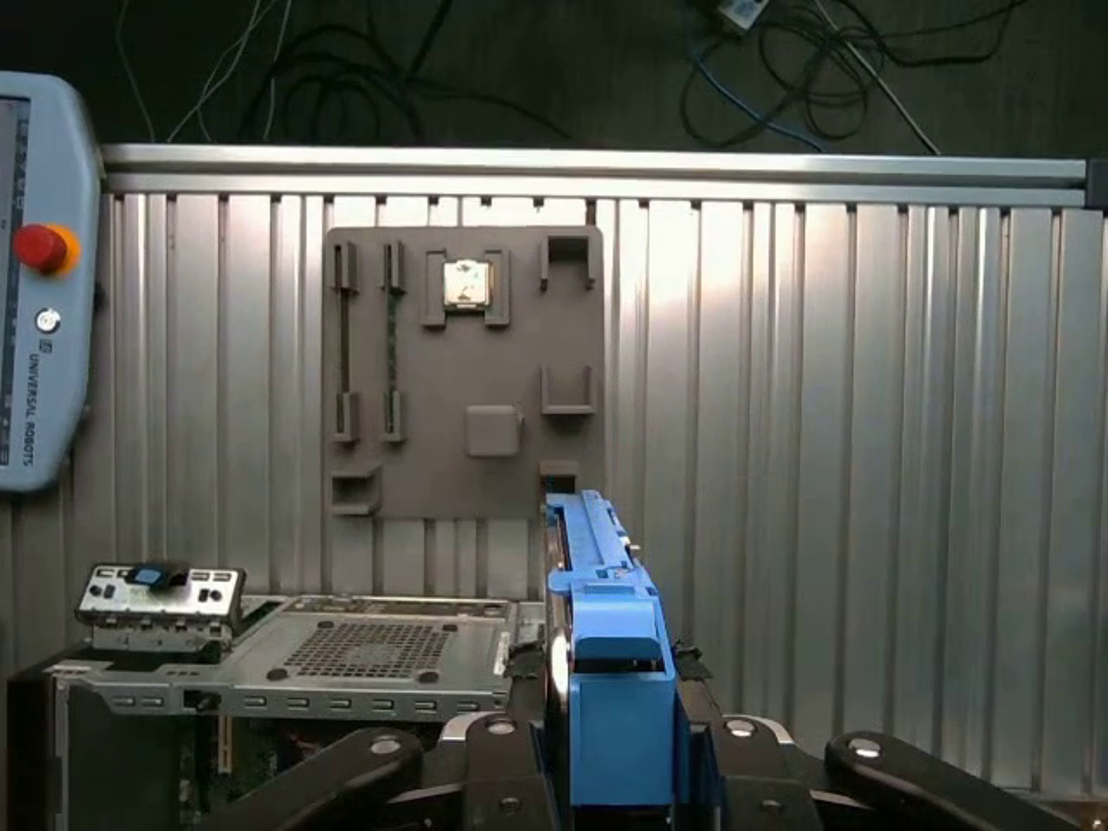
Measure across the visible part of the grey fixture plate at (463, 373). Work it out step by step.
Physical span ≈ 21.8 cm
Edge pixels: (462, 227), (462, 520)
Apparent span = 520 − 227 = 293 px
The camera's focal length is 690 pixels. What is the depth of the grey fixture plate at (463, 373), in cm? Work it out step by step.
Distance from the camera = focal length × physical span / apparent span = 690 × 21.8 / 293 = 51.3 cm
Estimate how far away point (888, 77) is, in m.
1.343
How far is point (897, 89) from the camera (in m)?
1.345
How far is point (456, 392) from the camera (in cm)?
51.1
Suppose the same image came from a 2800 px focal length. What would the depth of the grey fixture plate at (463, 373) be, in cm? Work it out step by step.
Distance from the camera = focal length × physical span / apparent span = 2800 × 21.8 / 293 = 208.3 cm
